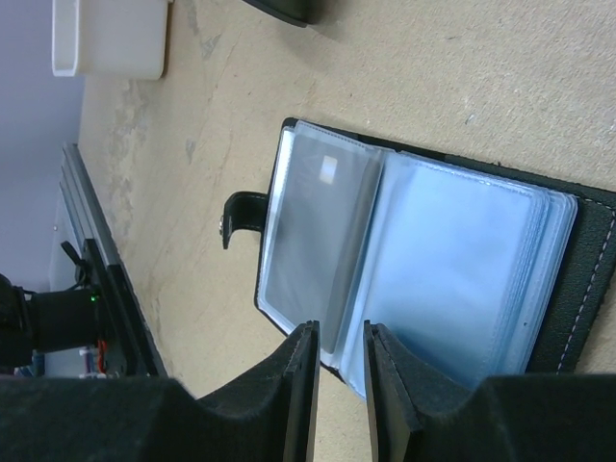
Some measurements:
[INFO] farther of point [123, 213] and the black card holder @ [433, 250]: point [123, 213]
[INFO] point [445, 126] depth (from camera): 14.1 centimetres
[INFO] depth gap point [210, 151] vs point [355, 425]: 10.4 centimetres
[INFO] point [613, 95] z-depth: 10.1 centimetres
[INFO] estimated 3D distance, the black card holder @ [433, 250] to point [210, 151]: 19.2 centimetres
[INFO] Euclidean point [483, 63]–point [164, 49]: 28.3 centimetres
[INFO] camera-nearest of point [164, 49] and point [483, 63]: point [483, 63]
